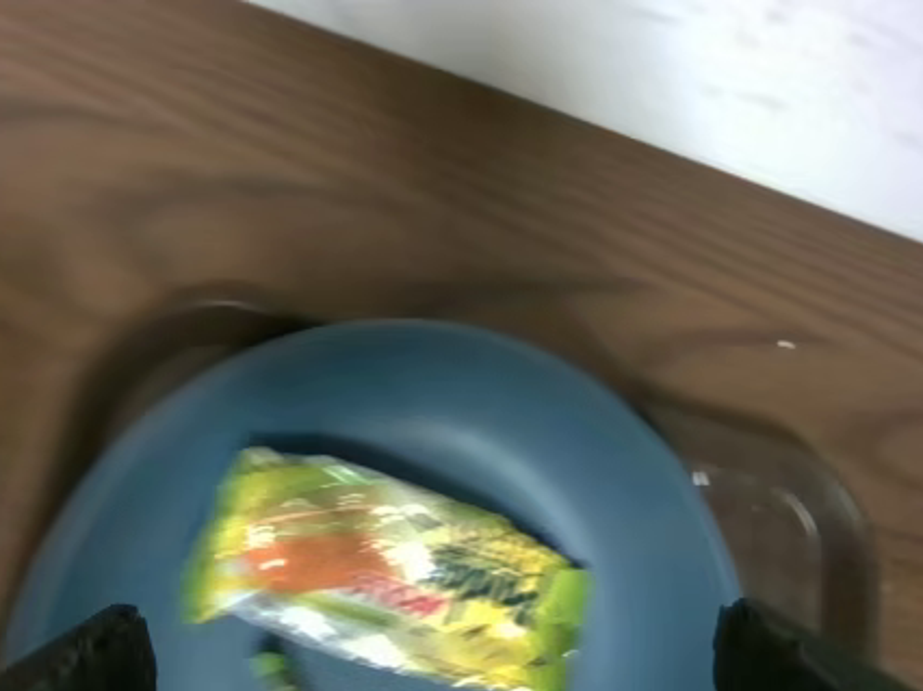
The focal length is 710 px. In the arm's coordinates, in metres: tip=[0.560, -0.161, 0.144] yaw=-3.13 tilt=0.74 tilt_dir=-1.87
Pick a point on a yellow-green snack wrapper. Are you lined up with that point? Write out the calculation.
Yellow-green snack wrapper: pixel (391, 575)
Where the gripper would land if it went straight down: (316, 597)
Offset right in the image ≈ 0.022 m
Offset up in the image ≈ 0.007 m
Image right, in the arm's axes = (cos(yaw), sin(yaw)) = (cos(-3.13), sin(-3.13)) = (-1.000, -0.012)
Image up, in the arm's axes = (-sin(yaw), cos(yaw)) = (0.012, -1.000)
Move = offset right * image right + offset up * image up = 0.022 * (-1.000, -0.012) + 0.007 * (0.012, -1.000) = (-0.022, -0.007) m
New position = tip + move = (0.560, -0.161) + (-0.022, -0.007) = (0.538, -0.168) m
Distance to move = sqrt((-0.022)^2 + (-0.007)^2) = 0.023 m
Lined up (within 0.02 m)? 0.023 >= 0.02, so no
